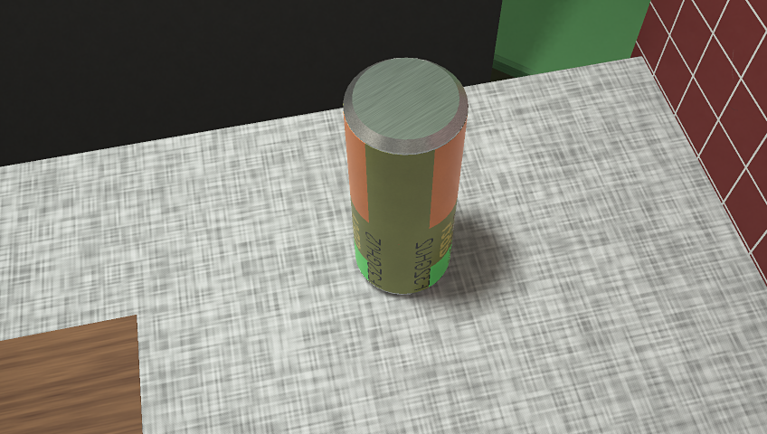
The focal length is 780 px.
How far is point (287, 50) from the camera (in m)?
0.85
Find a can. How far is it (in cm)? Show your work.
Location: (404, 170)
Edge pixels: (348, 176), (459, 176)
Span in the image = 459 - 348 = 111 px
True span ≈ 5.0 cm
Depth = focal length · true span / span in the image = 780 · 5.0 / 111 = 35.1 cm
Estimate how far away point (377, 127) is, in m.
0.32
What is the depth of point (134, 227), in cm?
45.2
